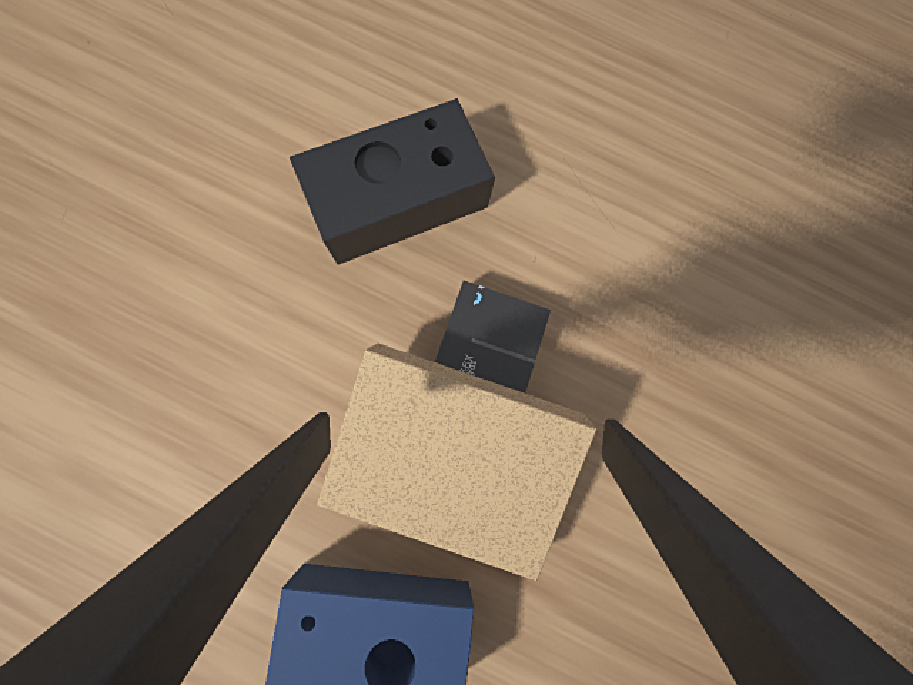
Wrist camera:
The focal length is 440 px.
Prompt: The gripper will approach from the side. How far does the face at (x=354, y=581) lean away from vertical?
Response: 0°

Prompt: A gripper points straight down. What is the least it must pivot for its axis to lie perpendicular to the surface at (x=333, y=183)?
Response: 0°

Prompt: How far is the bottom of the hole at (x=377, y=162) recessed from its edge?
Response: 4 mm

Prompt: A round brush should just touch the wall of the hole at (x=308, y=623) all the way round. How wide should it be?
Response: 6 mm

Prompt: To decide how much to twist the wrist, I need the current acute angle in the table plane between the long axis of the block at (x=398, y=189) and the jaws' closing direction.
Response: 25°

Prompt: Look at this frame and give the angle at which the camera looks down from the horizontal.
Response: 80°

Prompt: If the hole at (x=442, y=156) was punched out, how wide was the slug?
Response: 10 mm

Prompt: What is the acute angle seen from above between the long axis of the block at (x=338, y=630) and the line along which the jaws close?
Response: 5°

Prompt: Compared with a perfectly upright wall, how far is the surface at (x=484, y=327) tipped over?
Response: 90°

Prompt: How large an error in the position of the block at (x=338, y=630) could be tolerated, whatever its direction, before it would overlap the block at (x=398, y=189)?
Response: 145 mm

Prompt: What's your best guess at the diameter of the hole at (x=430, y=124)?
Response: 6 mm

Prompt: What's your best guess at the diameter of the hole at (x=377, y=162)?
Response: 22 mm

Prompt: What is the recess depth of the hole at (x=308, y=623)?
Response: 5 mm

